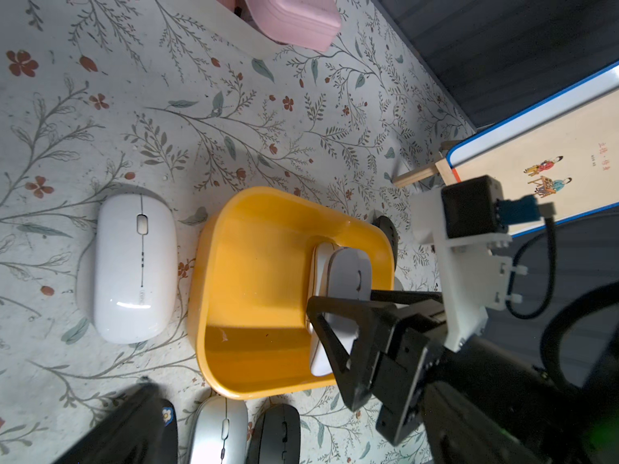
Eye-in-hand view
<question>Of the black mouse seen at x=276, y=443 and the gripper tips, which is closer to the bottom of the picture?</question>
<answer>The black mouse seen at x=276, y=443.</answer>
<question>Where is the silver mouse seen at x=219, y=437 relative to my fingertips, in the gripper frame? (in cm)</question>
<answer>Left by 6.3 centimetres, down by 16.7 centimetres and forward by 8.2 centimetres.</answer>
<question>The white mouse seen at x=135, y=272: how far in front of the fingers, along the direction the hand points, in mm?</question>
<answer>~107 millimetres.</answer>
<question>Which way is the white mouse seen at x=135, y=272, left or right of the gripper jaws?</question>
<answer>Left.</answer>
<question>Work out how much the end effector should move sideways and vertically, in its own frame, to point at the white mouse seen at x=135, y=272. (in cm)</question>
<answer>Left by 11.3 centimetres and down by 2.0 centimetres.</answer>
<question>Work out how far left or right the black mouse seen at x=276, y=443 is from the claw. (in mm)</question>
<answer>Left by 14 millimetres.</answer>
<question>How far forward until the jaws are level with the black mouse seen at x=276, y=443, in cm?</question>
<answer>~10.1 centimetres.</answer>
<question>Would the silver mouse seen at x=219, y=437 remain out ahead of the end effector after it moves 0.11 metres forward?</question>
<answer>No.</answer>
